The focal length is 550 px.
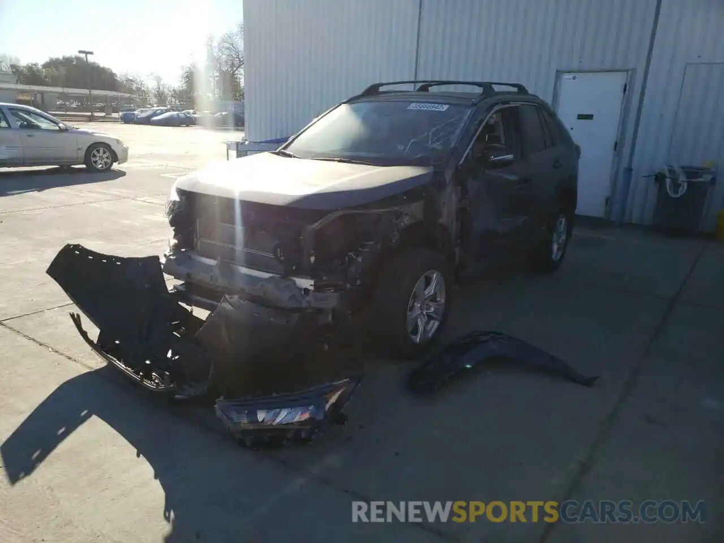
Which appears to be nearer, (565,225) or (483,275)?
(483,275)

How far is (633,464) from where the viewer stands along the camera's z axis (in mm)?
2986

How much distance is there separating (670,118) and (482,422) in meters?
7.81

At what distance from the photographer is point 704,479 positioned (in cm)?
289

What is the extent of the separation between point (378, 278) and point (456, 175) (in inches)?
43.1

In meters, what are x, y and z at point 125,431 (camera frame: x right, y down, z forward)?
(-1.36, 0.92, 3.17)

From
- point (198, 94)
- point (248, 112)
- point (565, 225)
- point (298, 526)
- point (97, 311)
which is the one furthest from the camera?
point (198, 94)

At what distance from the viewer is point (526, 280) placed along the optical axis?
6.19 m

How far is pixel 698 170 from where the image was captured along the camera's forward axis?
28.0 feet

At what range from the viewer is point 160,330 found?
3.60 metres

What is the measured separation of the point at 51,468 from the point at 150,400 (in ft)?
2.42

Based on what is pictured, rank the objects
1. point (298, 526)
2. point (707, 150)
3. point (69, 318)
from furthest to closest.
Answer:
point (707, 150) > point (69, 318) > point (298, 526)

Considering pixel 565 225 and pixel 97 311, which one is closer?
pixel 97 311

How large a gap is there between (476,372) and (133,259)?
8.58 ft

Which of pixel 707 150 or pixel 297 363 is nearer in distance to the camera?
pixel 297 363

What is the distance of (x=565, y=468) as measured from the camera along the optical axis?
9.65 ft

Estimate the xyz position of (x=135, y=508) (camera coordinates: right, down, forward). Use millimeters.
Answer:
(-1061, 1109, 2584)

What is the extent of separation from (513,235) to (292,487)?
312 centimetres

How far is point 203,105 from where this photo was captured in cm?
6956

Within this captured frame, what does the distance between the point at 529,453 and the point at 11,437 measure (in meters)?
2.89

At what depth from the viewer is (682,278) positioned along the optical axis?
6.50 metres

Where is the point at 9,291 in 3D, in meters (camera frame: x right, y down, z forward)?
(-3.33, 0.18, 5.22)

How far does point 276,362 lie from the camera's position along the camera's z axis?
10.4ft
